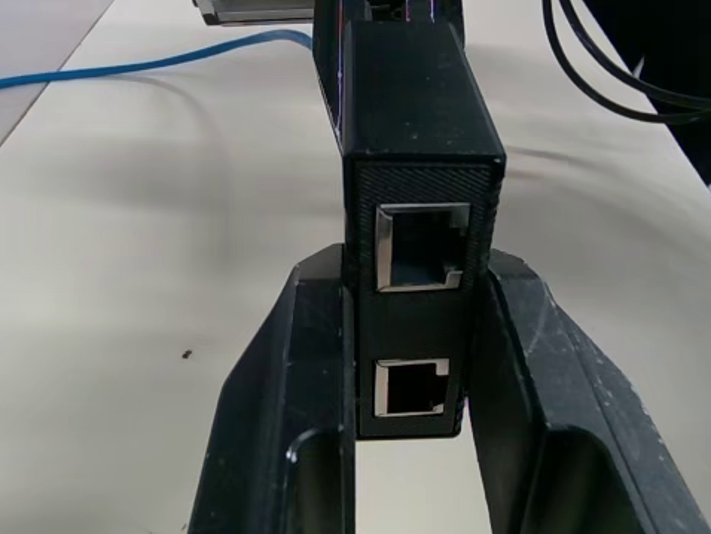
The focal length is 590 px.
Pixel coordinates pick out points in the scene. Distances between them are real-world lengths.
So how far is point 415,317 from point 689,365? ~21.0 cm
closer one? point 415,317 / point 200,103 point 415,317
How far does the camera sit from point 689,365? ~24.3 cm
How far back from the lens is point 304,214? ~28.2 cm
